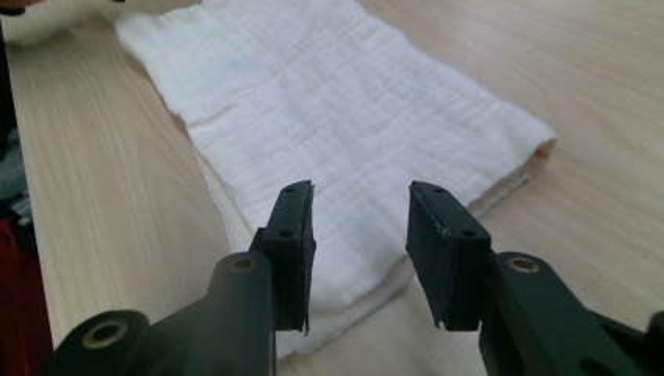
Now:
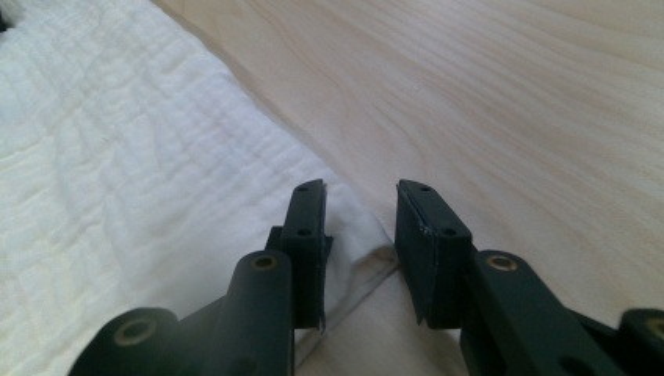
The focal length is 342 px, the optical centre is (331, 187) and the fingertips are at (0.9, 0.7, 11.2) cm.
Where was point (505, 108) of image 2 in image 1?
[604, 61]
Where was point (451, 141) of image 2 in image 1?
[566, 82]
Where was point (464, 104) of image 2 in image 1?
[572, 59]
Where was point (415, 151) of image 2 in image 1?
[539, 88]
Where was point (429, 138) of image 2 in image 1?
[548, 81]
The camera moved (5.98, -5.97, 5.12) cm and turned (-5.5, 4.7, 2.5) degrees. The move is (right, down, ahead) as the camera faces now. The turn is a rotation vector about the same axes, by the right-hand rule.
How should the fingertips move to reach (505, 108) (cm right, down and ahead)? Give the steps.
In image 1: (604, 61)
Lens distortion: small
Corrected for the turn = (604, 61) rotated by (5.5, -4.7, -2.5) degrees = (565, 20)
Parallax in y = 20 − 108 = -88 px
Pixels from centre = 20 − 187 = -167 px
Depth = (focal length × move down − pixels from centre × move ahead) ÷ parallax = (342 × (-5.97) − (-167) × 5.12) ÷ (-88) = (-2041.74 − (-855.04)) ÷ (-88) = -1186.7 ÷ (-88) = 13.5 cm
Right of the camera = (x − centre x) × depth ÷ focal length = (505 − 331) × 13.5 ÷ 342 = 6.9 cm
Down from the camera = (y − centre y) × depth ÷ focal length = (108 − 187) × 13.5 ÷ 342 = -3.1 cm
Offset = (right, down, depth) − fingertips = (6.9, -3.1, 13.5) − (0.9, 0.7, 11.2) = (6.0, -3.8, 2.3) cm
Is that point where the fingertips would close? no
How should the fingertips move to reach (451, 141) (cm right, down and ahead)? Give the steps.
In image 1: (566, 82)
Lens distortion: small
Corrected for the turn = (566, 82) rotated by (5.5, -4.7, -2.5) degrees = (529, 42)
Parallax in y = 42 − 141 = -99 px
Pixels from centre = 42 − 187 = -145 px
Depth = (focal length × move down − pixels from centre × move ahead) ÷ parallax = (342 × (-5.97) − (-145) × 5.12) ÷ (-99) = (-2041.74 − (-742.4)) ÷ (-99) = -1299.34 ÷ (-99) = 13.1 cm
Right of the camera = (x − centre x) × depth ÷ focal length = (451 − 331) × 13.1 ÷ 342 = 4.6 cm
Down from the camera = (y − centre y) × depth ÷ focal length = (141 − 187) × 13.1 ÷ 342 = -1.8 cm
Offset = (right, down, depth) − fingertips = (4.6, -1.8, 13.1) − (0.9, 0.7, 11.2) = (3.7, -2.5, 1.9) cm
Is that point where the fingertips would close? no
